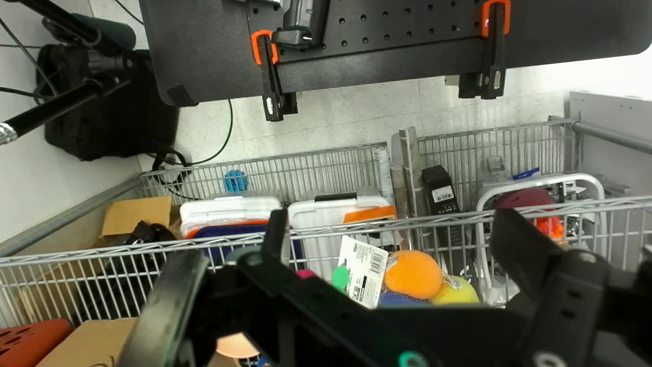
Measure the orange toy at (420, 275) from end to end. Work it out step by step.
Actual size ~ 7.8 cm
Endpoints: (387, 267), (442, 281)
Apparent size = sqrt((442 - 387)**2 + (281 - 267)**2) = 57 px
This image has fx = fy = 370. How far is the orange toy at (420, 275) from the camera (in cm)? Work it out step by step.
Depth = focal length * actual size / apparent size = 370 * 7.8 / 57 = 50.6 cm
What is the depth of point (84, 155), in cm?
95.8
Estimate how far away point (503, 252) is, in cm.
15.1
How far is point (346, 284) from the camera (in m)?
0.582
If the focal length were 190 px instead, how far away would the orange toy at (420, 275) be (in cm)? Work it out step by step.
Depth = focal length * actual size / apparent size = 190 * 7.8 / 57 = 26.0 cm
